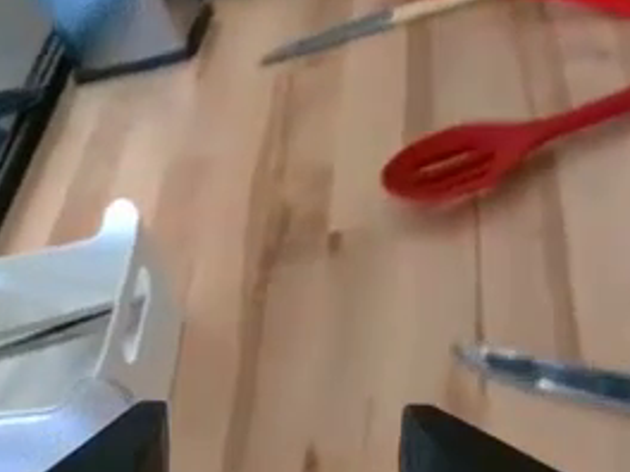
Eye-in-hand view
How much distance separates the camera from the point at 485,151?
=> 460 mm.
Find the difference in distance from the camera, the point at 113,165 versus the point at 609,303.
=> That's about 210 mm.
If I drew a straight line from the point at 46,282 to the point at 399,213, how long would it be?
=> About 222 mm apart.
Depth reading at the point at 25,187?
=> It's roughly 619 mm from the lens.
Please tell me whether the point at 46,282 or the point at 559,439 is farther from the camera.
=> The point at 46,282 is deeper.
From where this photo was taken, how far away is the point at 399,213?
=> Approximately 473 mm.
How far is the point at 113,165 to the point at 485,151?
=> Roughly 290 mm in a straight line.
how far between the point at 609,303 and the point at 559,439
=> I get 77 mm.
